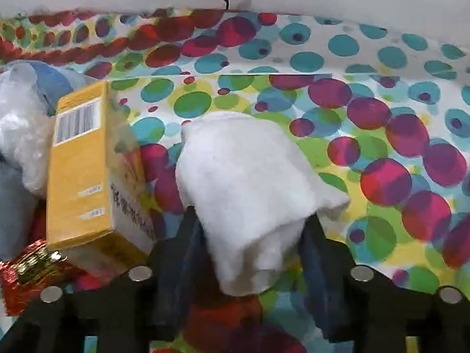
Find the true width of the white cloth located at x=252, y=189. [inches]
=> It measures about 2.3in.
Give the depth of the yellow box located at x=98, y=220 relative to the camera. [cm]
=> About 9.2cm.
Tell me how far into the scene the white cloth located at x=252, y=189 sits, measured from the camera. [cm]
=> 10.4cm or so.
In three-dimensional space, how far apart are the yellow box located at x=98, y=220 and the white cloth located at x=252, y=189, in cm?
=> It's about 5.5cm.
